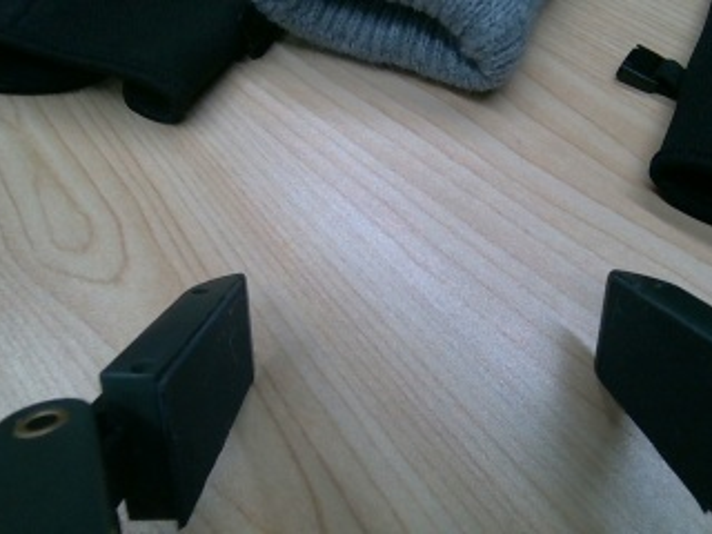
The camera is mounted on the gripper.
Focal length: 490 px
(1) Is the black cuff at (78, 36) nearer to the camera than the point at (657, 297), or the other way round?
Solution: The point at (657, 297).
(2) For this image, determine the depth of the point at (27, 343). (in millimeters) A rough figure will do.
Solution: 111 millimetres.
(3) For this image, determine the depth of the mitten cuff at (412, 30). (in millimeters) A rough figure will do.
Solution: 140 millimetres.
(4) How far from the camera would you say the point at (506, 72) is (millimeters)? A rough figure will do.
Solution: 134 millimetres.
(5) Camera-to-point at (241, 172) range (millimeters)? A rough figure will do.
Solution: 133 millimetres.
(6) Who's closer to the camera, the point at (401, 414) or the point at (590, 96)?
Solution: The point at (401, 414).
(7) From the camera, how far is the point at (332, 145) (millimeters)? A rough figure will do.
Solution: 137 millimetres.
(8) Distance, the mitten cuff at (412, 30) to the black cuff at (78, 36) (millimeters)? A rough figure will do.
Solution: 95 millimetres.
